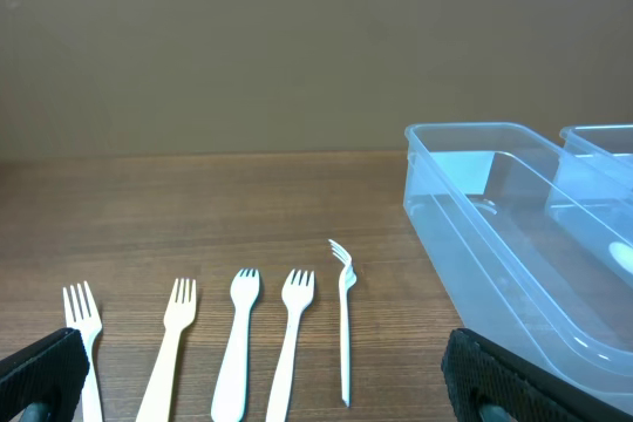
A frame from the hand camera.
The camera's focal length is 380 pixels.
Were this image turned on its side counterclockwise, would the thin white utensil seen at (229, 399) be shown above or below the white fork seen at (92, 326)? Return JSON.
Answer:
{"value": "above"}
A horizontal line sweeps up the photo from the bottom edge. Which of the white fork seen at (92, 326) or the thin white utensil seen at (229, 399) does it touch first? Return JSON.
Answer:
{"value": "the thin white utensil"}
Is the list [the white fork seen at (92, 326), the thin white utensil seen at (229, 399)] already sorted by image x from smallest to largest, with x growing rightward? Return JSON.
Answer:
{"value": "yes"}
